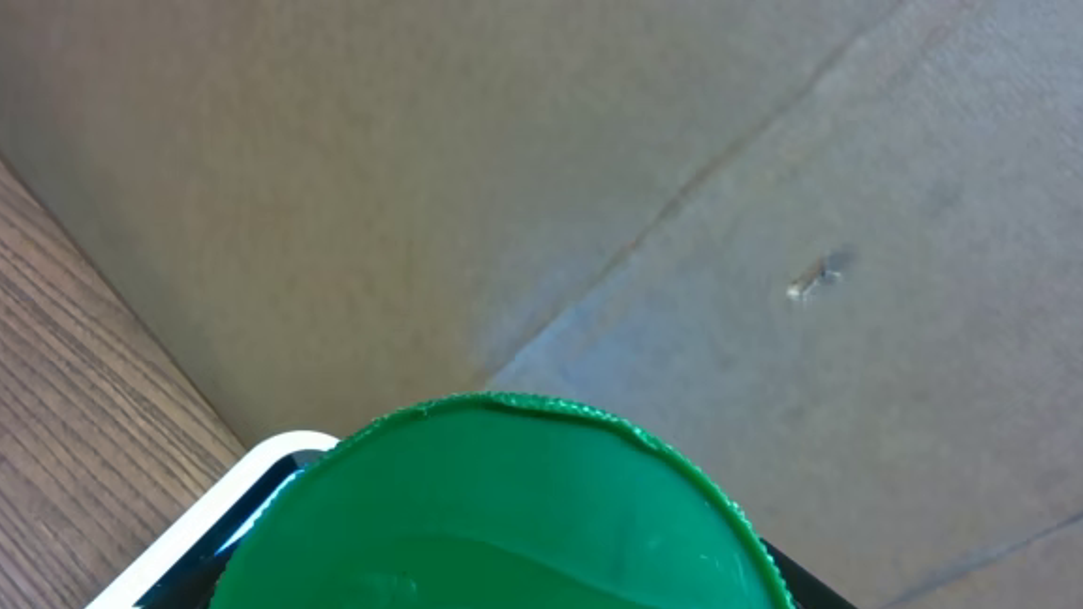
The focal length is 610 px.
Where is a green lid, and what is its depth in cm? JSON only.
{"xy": [504, 542], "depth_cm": 6.4}
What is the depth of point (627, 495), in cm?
6.5
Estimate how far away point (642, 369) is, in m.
0.208
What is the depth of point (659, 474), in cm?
6.6
